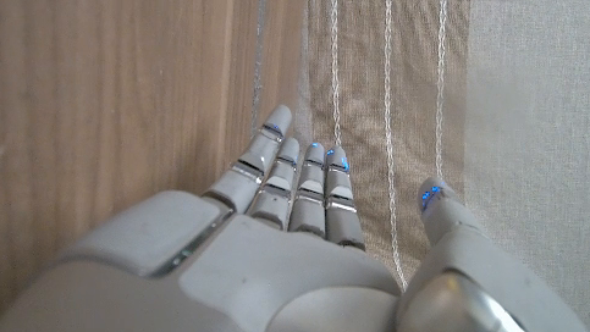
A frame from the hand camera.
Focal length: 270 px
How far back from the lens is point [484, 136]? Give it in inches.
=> around 20.1 inches
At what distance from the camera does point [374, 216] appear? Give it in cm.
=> around 56.8 centimeters
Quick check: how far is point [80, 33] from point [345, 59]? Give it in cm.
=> around 49.5 centimeters
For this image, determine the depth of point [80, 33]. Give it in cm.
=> around 11.0 centimeters
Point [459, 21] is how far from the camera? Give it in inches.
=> around 19.4 inches
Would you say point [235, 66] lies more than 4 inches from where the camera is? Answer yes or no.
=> yes
